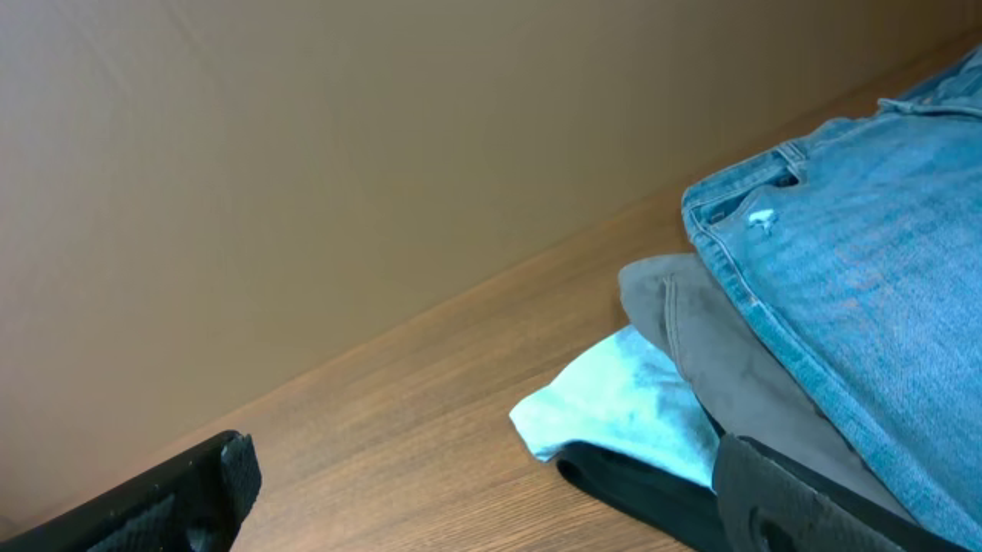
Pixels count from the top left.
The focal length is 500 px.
forward reach from the fingertips to the jeans @ (x=833, y=224):
0.230 meters.
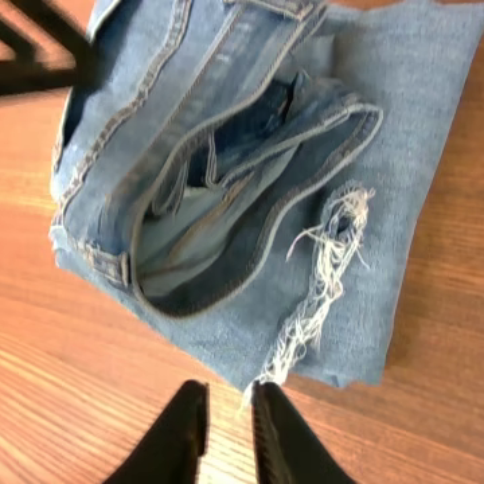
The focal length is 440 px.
forward reach from the fingertips to the grey garment @ (x=397, y=51):
0.176 meters.
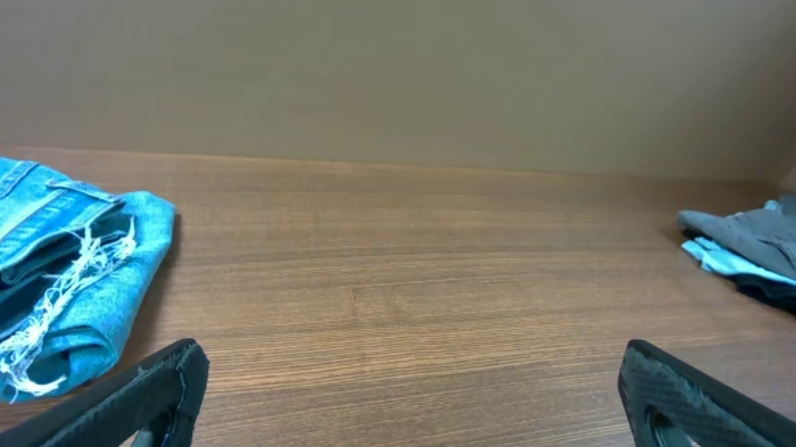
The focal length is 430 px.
forward reach from the fingertips to the jeans @ (x=80, y=239):
0.191 meters.
